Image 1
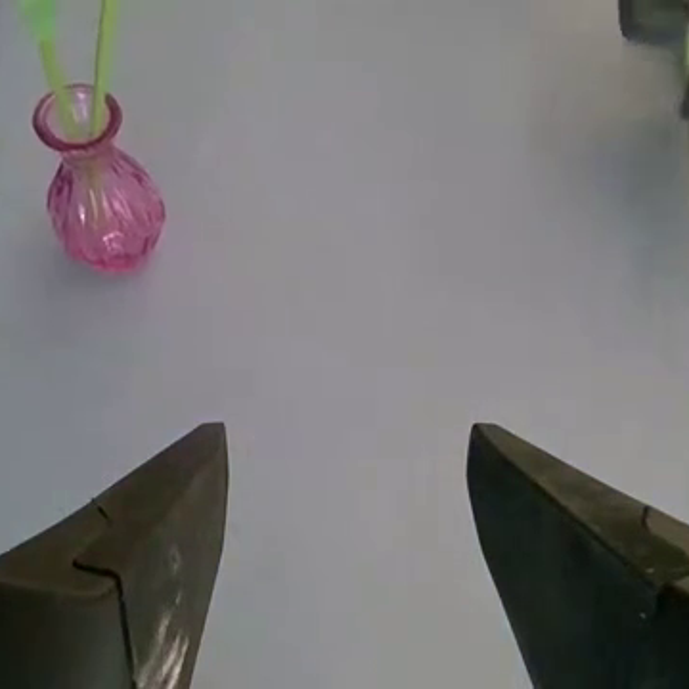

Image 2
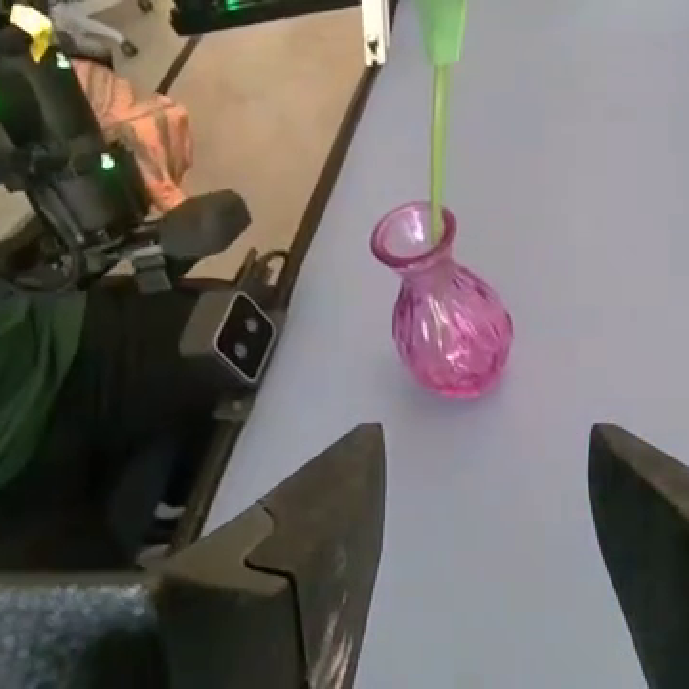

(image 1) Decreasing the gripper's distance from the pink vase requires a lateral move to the left.
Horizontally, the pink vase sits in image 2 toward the right.
